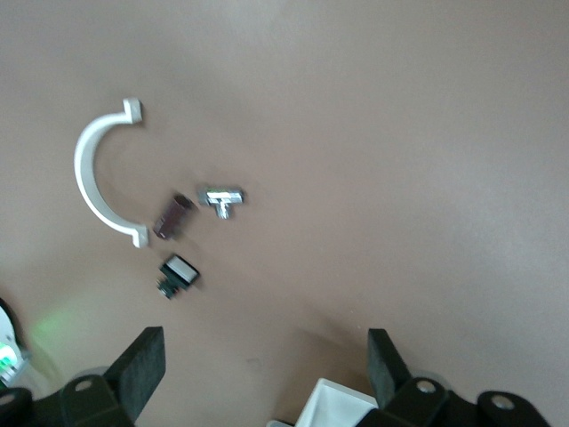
1. If I'm looking through this camera, how far away is the white curved clamp at (84, 163)? Tell me briefly.
Depth: 47.8 cm.
2. If I'm looking through this camera, how far away is point (247, 94)? Tell me briefly.
Depth: 42.9 cm.
3. If I'm looking through this camera, how far away is point (462, 189)? Tell me briefly.
Depth: 41.6 cm.
4. If I'm looking through this camera, how far away is point (138, 364)? Tell me briefly.
Depth: 12.5 cm.
5. If I'm looking through this camera, how far away is point (127, 199)? Tell me briefly.
Depth: 49.8 cm.
6. If I'm looking through this camera, how far away is point (420, 91)? Tell me briefly.
Depth: 39.4 cm.
7. what is distance of point (220, 245) to the camera
Tell me briefly.
49.3 cm or so.
8. the depth at point (125, 293)? Tell me briefly.
54.4 cm, roughly.
